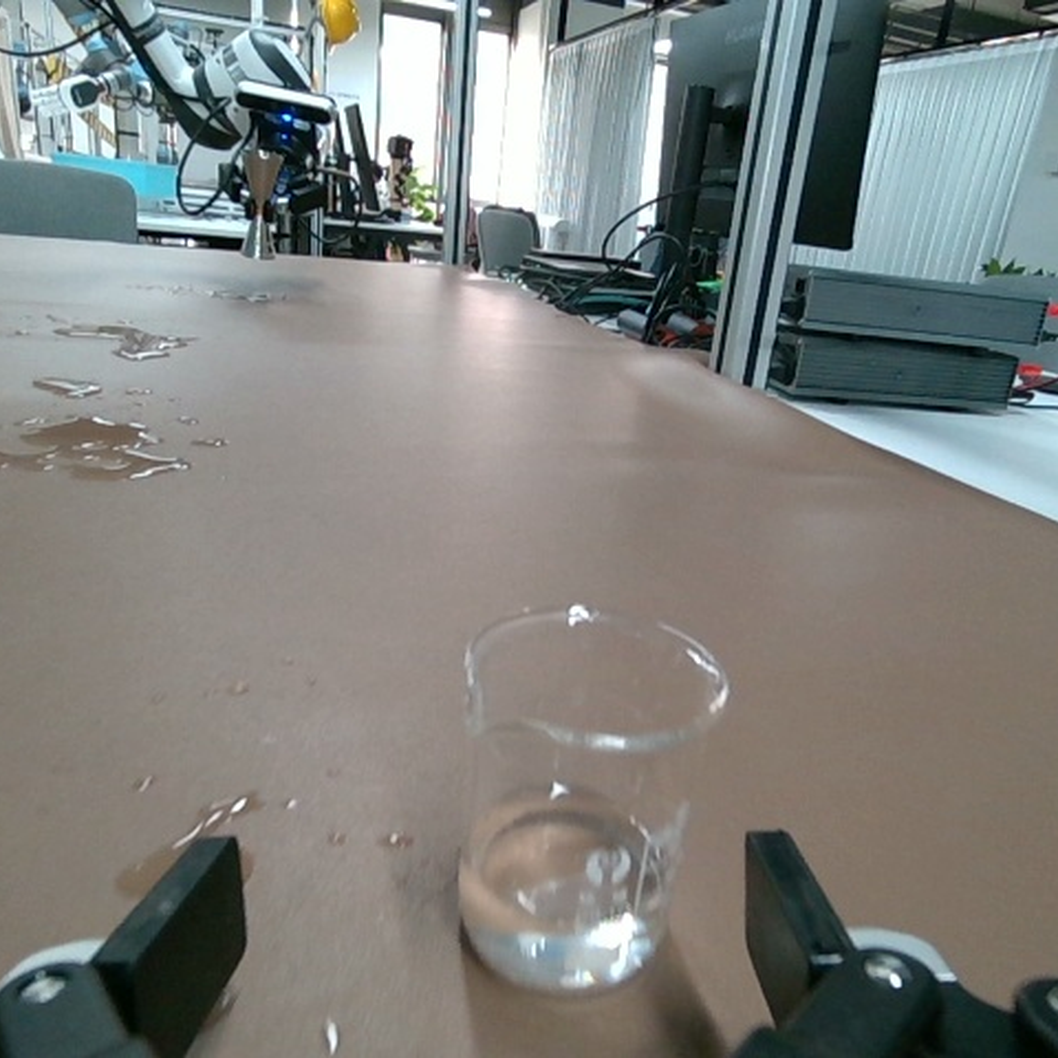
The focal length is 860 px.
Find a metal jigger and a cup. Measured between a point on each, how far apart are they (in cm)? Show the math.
Metal jigger: at (263, 164), depth ≈ 108.9 cm
Cup: at (589, 704), depth ≈ 26.4 cm
Offset in the image plane ≈ 65.1 cm
Depth offset = 108.9 − 26.4 = 82.5 cm
Total distance = √(offset in the image plane² + depth offset²) = √(65.1² + 82.5²) = 105.1 cm
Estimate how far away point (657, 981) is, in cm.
17.1
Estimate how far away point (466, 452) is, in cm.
50.5
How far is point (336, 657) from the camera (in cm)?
27.3
